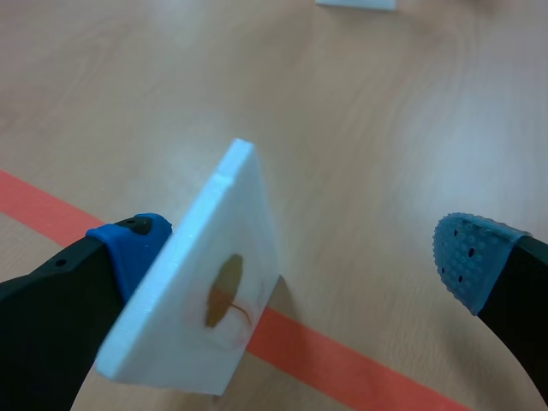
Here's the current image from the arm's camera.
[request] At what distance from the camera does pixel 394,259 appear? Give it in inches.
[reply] Depth: 6.0 inches.
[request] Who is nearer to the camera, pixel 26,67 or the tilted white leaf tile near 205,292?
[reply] I'd say the tilted white leaf tile near 205,292.
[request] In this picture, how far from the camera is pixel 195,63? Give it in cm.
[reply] Estimated at 23.4 centimetres.
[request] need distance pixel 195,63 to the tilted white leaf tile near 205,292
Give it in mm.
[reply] I get 201 millimetres.
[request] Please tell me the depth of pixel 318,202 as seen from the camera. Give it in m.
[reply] The camera is 0.170 metres from pixel 318,202.
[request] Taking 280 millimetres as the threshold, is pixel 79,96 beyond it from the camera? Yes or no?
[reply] No
